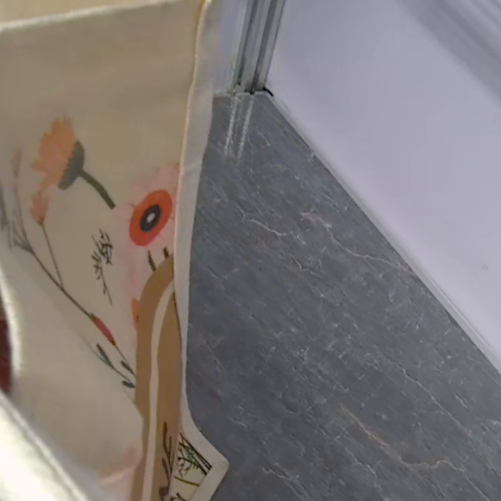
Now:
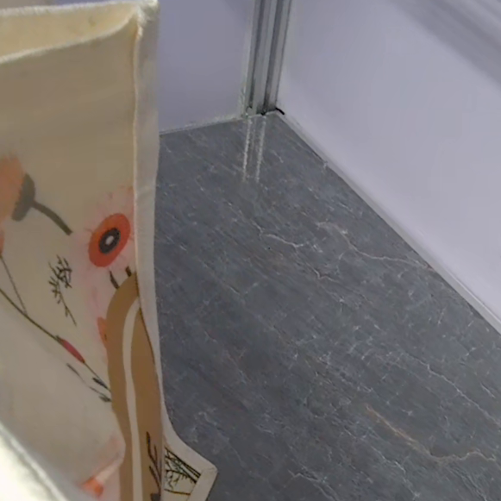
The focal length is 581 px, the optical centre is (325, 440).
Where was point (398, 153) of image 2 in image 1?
[388, 152]
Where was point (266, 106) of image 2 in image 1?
[255, 85]
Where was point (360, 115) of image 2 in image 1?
[352, 107]
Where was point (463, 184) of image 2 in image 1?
[451, 191]
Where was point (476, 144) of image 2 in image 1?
[467, 152]
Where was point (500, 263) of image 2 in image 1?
[480, 274]
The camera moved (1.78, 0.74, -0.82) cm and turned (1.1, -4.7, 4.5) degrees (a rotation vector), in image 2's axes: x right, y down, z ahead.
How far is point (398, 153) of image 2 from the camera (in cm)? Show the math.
Same point in image 1: (388, 152)
Lens distortion: small, but non-square pixels can throw off triangulation
Depth by eye ≈ 65.5 cm
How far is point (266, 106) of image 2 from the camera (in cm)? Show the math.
Same point in image 1: (255, 85)
Lens distortion: small, but non-square pixels can throw off triangulation
Depth by eye ≈ 77.4 cm
